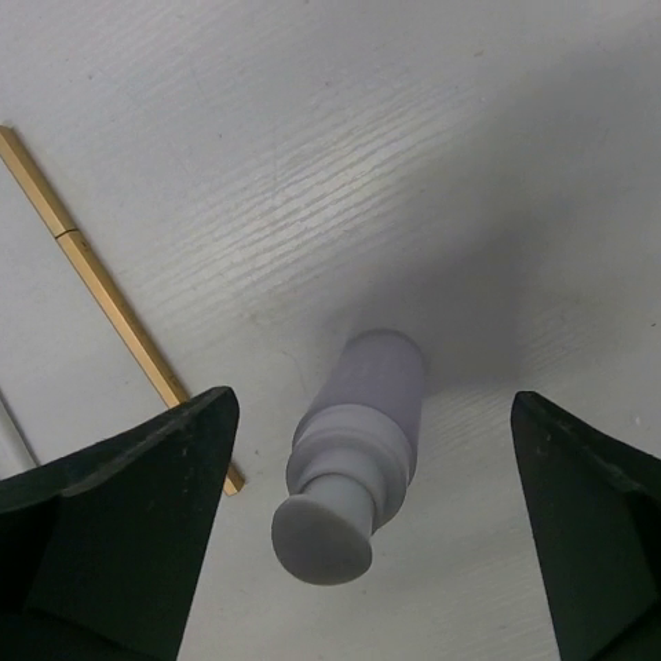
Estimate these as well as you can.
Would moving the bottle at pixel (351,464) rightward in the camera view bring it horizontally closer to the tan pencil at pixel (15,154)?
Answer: no
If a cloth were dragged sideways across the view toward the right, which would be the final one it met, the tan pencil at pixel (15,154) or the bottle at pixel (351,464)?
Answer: the bottle
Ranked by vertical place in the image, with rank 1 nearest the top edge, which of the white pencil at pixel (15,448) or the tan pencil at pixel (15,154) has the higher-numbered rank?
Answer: the white pencil
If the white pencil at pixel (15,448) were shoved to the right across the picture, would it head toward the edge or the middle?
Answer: the middle
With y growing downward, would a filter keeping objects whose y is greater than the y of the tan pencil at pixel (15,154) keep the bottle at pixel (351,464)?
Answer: yes
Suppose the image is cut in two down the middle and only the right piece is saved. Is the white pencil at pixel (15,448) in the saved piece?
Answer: no
